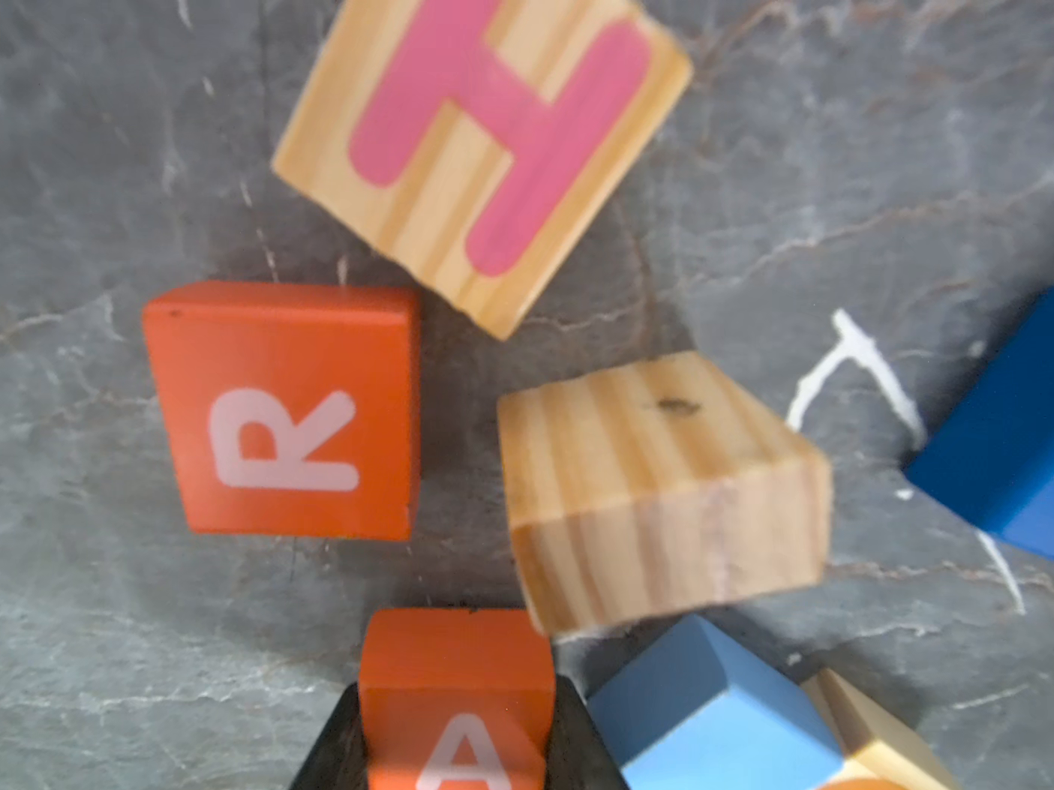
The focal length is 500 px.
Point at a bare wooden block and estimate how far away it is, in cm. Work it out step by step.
Pixel: (667, 495)
Opposite edges: (508, 515), (822, 454)
Size in the image = sqrt((822 - 508)**2 + (515 - 454)**2) = 320 px
True size ~ 2.9 cm
Distance = focal length * true size / size in the image = 500 * 2.9 / 320 = 4.5 cm
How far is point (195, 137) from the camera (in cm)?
6.2
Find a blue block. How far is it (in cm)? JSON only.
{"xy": [722, 745], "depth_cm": 8.2}
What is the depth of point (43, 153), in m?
0.063
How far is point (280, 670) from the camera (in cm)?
9.8
